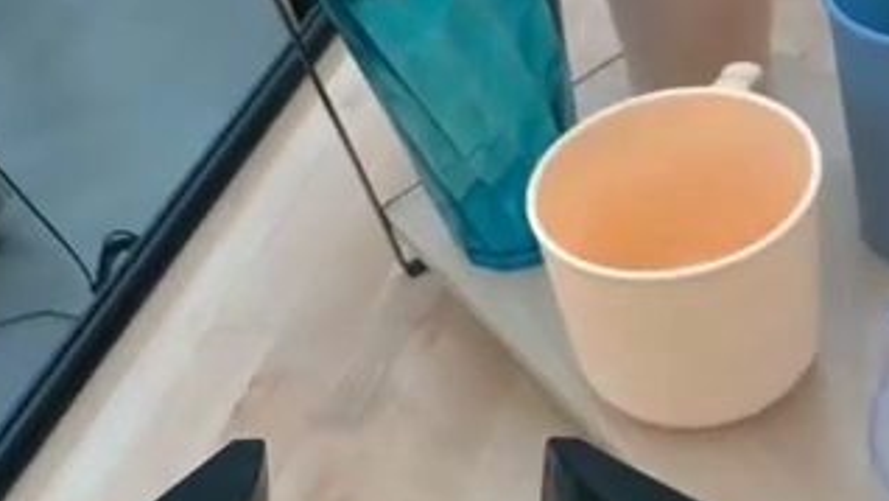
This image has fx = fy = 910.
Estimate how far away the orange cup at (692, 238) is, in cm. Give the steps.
True size ≈ 11.0 cm
Edge pixels: (644, 97), (752, 412)
Apparent size = √((752 − 644)² + (412 − 97)²) = 333 px
Distance from the camera = focal length × true size / apparent size = 910 × 11.0 / 333 = 30.1 cm
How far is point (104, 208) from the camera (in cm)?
227.5
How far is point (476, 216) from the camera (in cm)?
37.9
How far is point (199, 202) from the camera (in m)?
0.60
